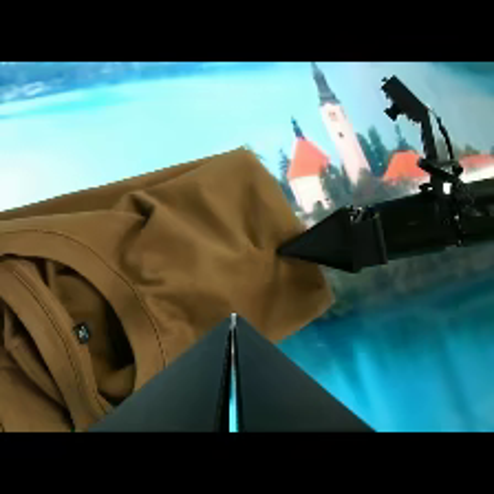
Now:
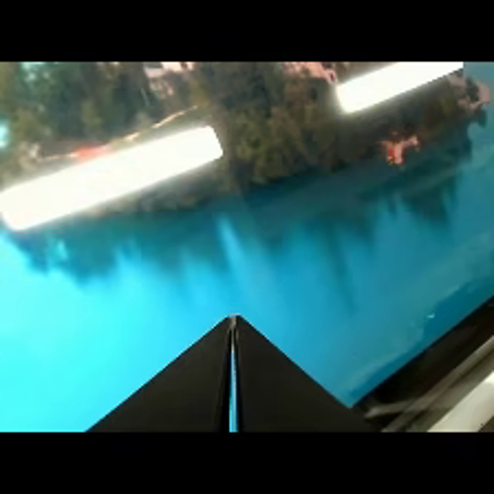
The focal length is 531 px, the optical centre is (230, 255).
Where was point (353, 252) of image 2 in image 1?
[426, 345]
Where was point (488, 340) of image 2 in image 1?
out of view
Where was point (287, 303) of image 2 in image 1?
[362, 389]
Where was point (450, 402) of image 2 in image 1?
out of view
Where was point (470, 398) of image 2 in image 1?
out of view
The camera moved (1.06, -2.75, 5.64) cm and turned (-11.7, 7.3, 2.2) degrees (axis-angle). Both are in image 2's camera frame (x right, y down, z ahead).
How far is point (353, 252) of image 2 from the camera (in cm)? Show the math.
In image 1: (426, 345)
Lens distortion: small
Corrected for the turn = (426, 345) rotated by (11.7, -7.3, -2.2) degrees = (351, 228)
Shift in y = 228 - 252 = -24 px
Pixels from centre = 228 - 255 = -27 px
Depth = (focal length * move down - pixels from centre * move ahead) / shift = (531 * (-2.75) - (-27) * 5.64) / (-24) = (-1460.25 - (-152.28)) / (-24) = -1307.97 / (-24) = 54.5 cm
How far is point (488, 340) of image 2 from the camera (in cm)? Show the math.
In image 1: out of view, so can't triangulate
Depth: about 64.6 cm
